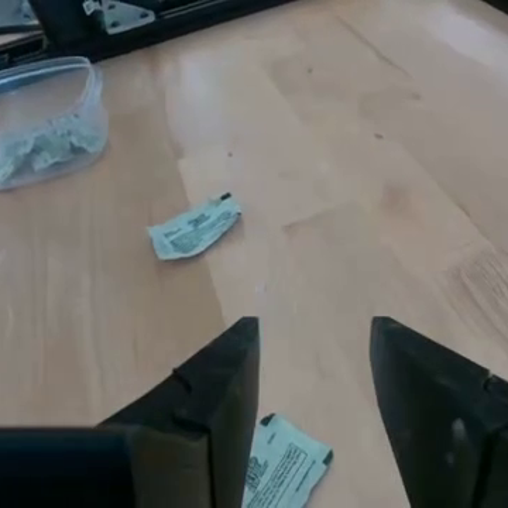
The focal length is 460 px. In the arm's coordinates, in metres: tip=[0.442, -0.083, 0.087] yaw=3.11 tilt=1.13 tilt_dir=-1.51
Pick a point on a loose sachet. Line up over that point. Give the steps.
Loose sachet: pixel (284, 463)
Where the gripper would land: (341, 471)
Offset right in the image ≈ -0.022 m
Offset up in the image ≈ 0.003 m
Image right, in the arm's axes = (cos(yaw), sin(yaw)) = (cos(3.11), sin(3.11)) = (-1.000, 0.032)
Image up, in the arm's axes = (-sin(yaw), cos(yaw)) = (-0.032, -1.000)
Move = offset right * image right + offset up * image up = -0.022 * (-1.000, 0.032) + 0.003 * (-0.032, -1.000) = (0.022, -0.004) m
New position = tip + move = (0.442, -0.083) + (0.022, -0.004) = (0.464, -0.087) m
Distance to move = sqrt(0.022^2 + (-0.004)^2) = 0.022 m
Lined up to begin with (within 0.02 m)? 0.022 >= 0.02, so no
